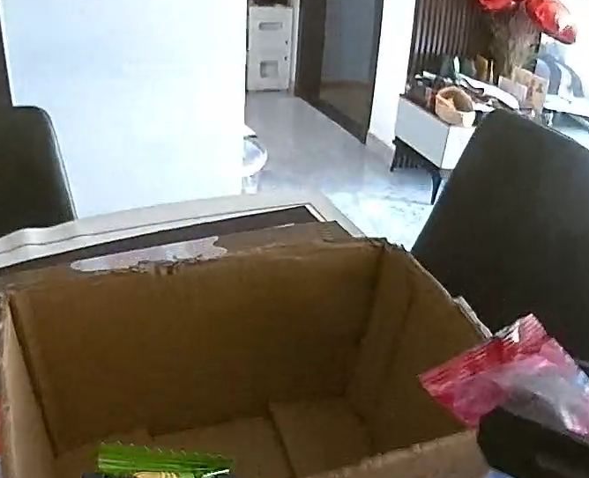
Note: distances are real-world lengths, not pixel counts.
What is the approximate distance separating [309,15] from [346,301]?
135.05 inches

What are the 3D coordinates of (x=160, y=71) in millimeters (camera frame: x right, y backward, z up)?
(-317, -1309, 435)

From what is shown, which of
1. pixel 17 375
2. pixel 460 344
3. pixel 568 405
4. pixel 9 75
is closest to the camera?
pixel 568 405

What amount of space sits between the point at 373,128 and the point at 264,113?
29.80 inches

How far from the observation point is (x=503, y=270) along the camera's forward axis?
78.7 centimetres

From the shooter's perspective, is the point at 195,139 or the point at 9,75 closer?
the point at 9,75

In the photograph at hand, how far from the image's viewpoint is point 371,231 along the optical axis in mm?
2228

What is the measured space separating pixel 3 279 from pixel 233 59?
40.53 inches

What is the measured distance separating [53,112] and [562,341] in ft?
3.910

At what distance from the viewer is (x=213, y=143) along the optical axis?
1480 mm

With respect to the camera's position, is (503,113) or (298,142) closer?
(503,113)

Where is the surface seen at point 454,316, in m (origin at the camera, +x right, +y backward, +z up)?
(0.090, -0.291, -0.039)

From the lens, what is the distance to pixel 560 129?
9.274 feet

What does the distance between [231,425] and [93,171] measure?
3.736ft

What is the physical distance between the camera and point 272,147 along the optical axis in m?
2.848

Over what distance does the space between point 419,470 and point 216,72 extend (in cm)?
130.8

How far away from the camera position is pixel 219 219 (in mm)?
643

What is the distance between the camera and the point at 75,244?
0.568m

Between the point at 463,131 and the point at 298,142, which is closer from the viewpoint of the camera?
the point at 463,131

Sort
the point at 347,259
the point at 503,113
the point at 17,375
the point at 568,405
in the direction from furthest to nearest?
the point at 503,113, the point at 347,259, the point at 17,375, the point at 568,405

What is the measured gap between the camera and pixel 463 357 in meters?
0.159

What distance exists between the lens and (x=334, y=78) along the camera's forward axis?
11.793 ft

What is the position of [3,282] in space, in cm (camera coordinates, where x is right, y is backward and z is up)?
(-29.4, -49.4, -3.6)
